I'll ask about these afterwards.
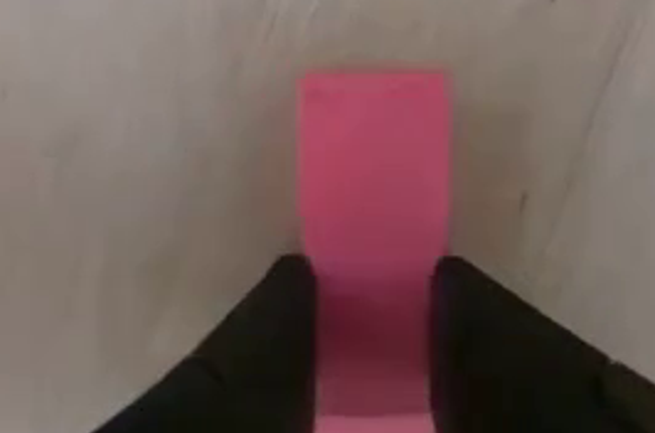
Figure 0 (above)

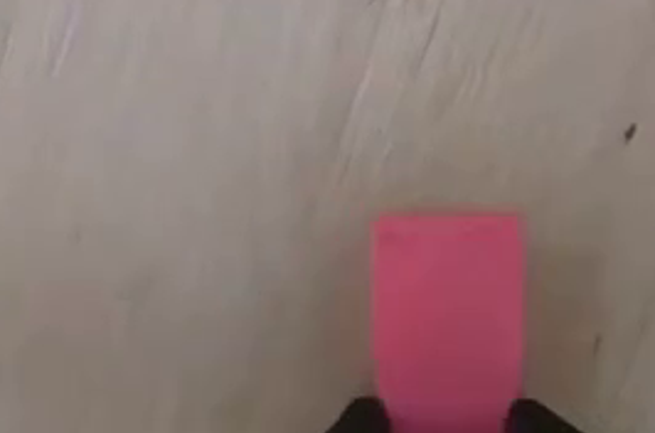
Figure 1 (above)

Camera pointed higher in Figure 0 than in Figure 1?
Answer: no
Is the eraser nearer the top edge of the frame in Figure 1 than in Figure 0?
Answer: no
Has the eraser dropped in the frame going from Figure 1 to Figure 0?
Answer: no
